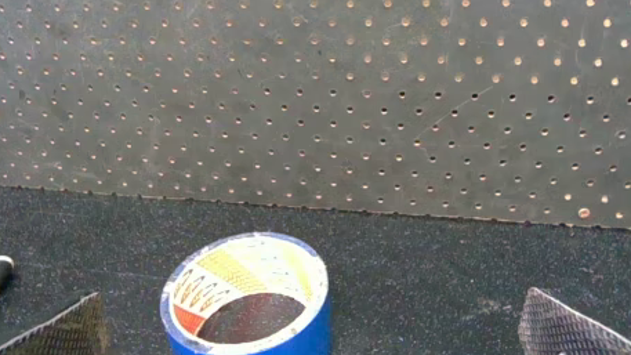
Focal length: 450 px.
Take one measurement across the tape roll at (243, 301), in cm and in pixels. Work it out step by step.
Actual size ≈ 8.8 cm
Edge pixels: (162, 317), (329, 317)
Size in pixels = 329 - 162 = 167 px
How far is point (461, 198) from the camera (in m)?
0.359
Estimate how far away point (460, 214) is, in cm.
36.5
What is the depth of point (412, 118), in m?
0.338
